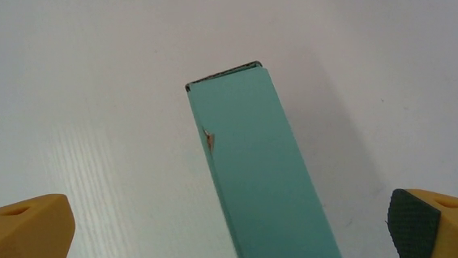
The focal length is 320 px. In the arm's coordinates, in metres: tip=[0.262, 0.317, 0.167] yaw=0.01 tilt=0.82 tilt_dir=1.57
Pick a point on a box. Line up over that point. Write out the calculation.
Box: at (267, 179)
Going straight down, the gripper lands at: (236, 209)
Gap right in the picture ≈ 0.012 m
Gap up in the picture ≈ 0.012 m
Picture right, in the arm's axes = (cos(yaw), sin(yaw)) = (cos(0.01), sin(0.01)) = (1.000, 0.010)
Picture up, in the arm's axes = (-sin(yaw), cos(yaw)) = (-0.010, 1.000)
Move = gap right × picture right + gap up × picture up = 0.012 × (1.000, 0.010) + 0.012 × (-0.010, 1.000) = (0.012, 0.012) m
Target = tip + move = (0.262, 0.317) + (0.012, 0.012) = (0.274, 0.329) m
Distance to move = √(0.012² + 0.012²) = 0.017 m
Lined up already (within 0.02 m)? 0.017 < 0.02, so yes
